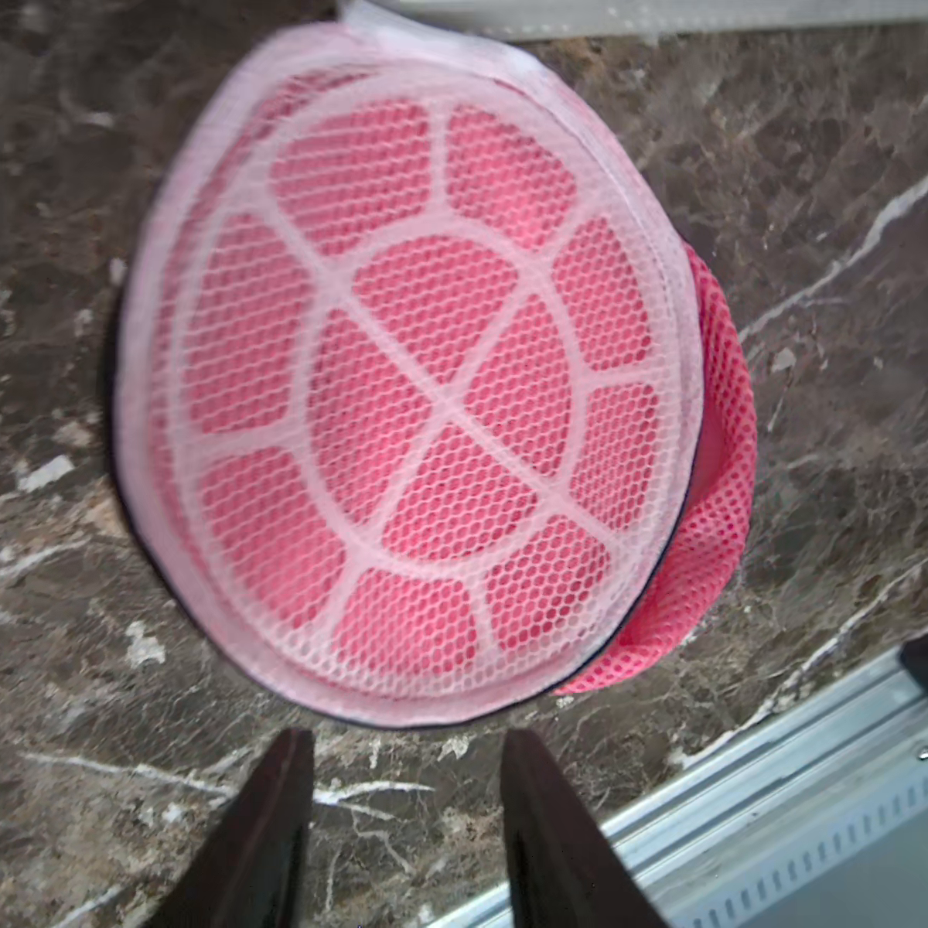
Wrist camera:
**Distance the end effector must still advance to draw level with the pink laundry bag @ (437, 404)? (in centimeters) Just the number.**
7.2

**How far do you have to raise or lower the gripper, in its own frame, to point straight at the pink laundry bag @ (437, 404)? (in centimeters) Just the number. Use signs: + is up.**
3.7

